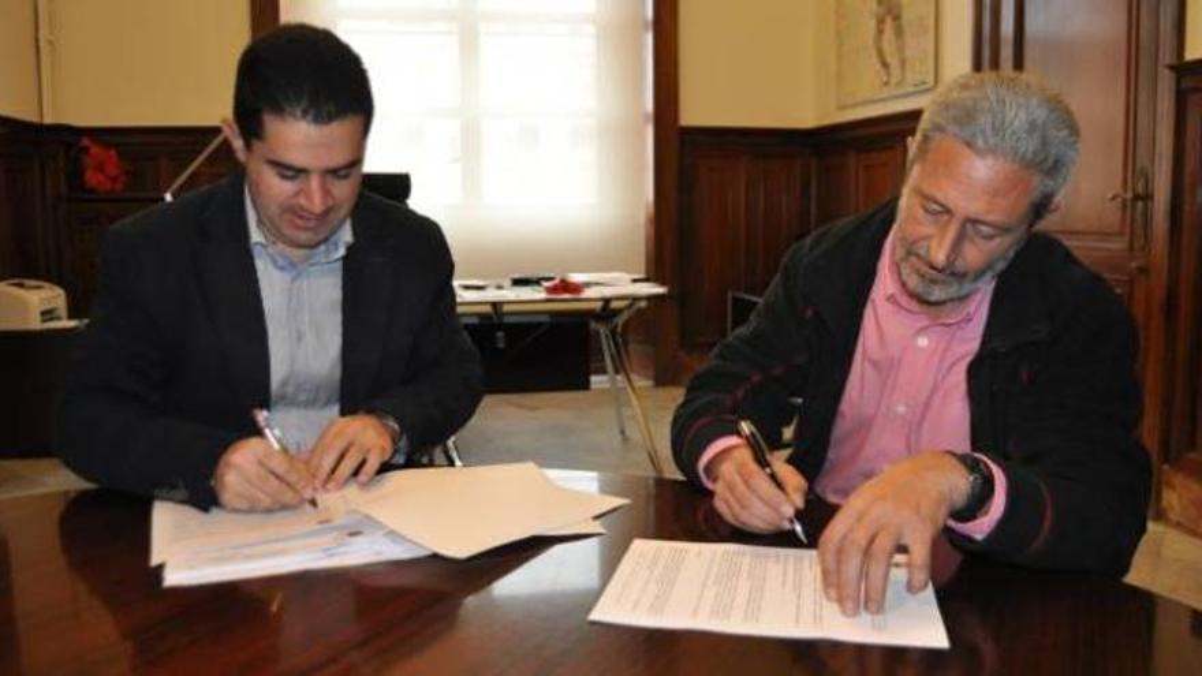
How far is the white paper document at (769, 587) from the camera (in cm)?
104.1
